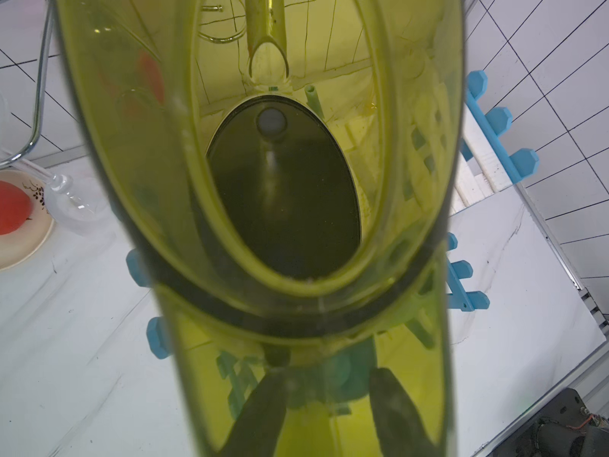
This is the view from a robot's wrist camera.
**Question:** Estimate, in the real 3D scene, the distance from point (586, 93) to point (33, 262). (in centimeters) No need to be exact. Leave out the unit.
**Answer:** 94

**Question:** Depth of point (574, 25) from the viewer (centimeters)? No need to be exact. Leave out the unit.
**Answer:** 40

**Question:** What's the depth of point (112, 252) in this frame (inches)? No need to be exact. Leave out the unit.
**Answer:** 17

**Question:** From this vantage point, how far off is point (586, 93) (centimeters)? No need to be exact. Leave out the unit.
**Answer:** 42

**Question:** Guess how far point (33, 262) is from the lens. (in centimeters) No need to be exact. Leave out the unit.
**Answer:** 41

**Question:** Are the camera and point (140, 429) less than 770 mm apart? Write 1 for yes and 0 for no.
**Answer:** 1

